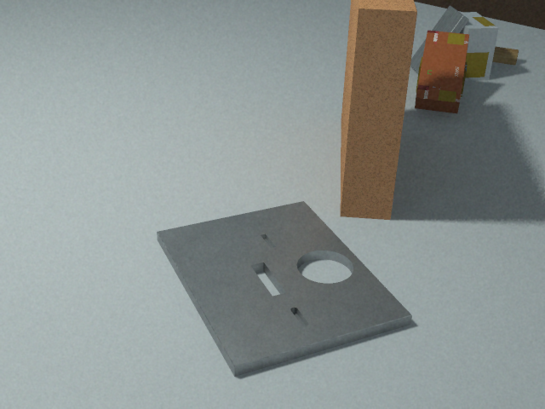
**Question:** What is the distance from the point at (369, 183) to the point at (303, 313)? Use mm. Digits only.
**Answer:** 147

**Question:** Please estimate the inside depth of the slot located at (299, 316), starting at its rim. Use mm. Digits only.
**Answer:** 5

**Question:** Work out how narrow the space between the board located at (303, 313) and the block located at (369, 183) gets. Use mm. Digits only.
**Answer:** 23

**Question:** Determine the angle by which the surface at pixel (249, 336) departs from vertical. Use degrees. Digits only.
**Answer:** 90

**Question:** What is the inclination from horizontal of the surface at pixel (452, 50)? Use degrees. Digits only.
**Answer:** 34

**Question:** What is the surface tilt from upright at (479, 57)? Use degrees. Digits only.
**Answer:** 0

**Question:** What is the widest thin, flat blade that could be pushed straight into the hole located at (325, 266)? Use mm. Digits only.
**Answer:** 41

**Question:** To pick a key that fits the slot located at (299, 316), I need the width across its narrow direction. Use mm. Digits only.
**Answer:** 5

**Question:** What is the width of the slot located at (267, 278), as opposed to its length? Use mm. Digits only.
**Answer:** 10

